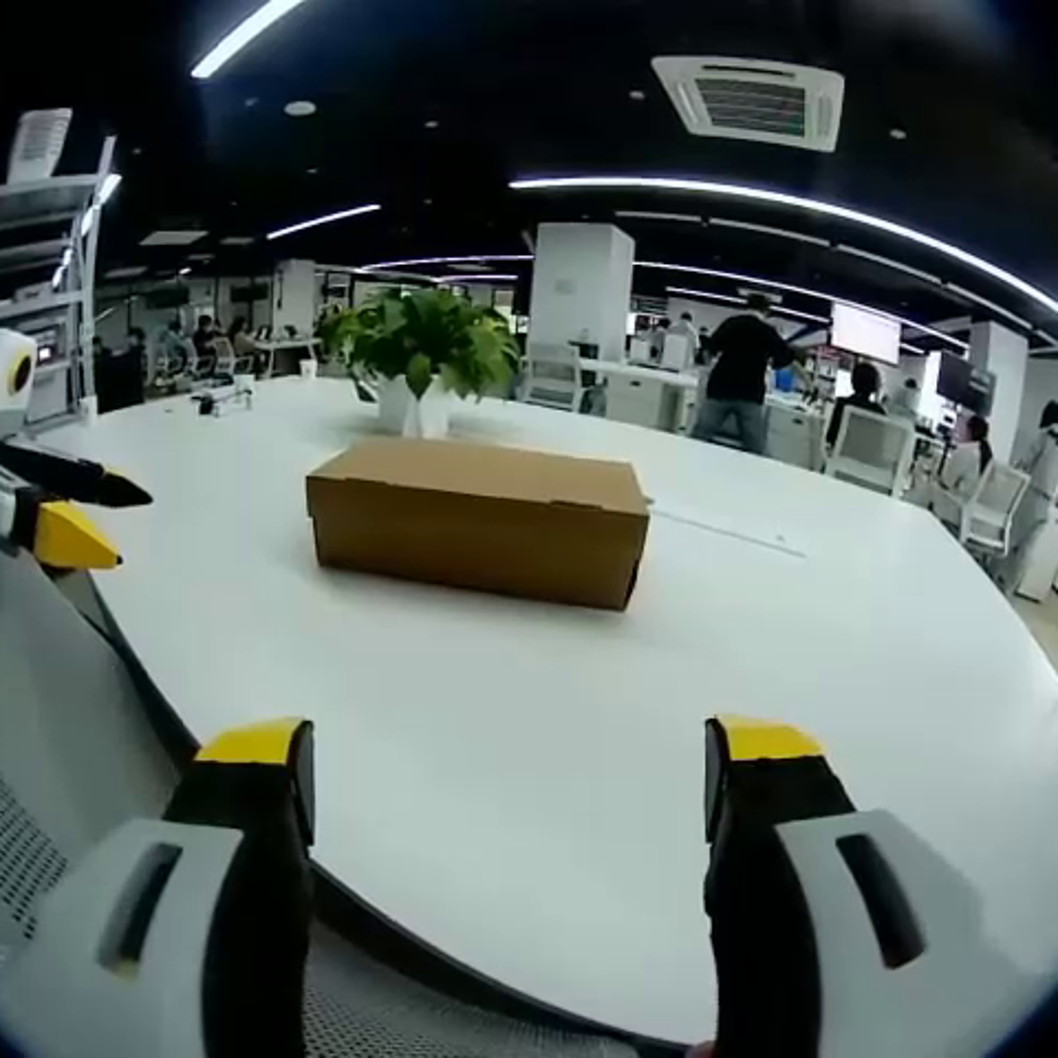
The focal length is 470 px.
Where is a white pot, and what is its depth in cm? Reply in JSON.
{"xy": [408, 417], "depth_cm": 85.3}
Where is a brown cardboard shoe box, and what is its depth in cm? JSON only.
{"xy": [439, 512], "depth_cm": 38.3}
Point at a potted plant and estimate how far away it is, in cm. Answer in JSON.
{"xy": [435, 347], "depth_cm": 77.2}
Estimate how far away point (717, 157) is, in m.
2.638
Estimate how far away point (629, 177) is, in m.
3.302
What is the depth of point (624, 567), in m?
0.376
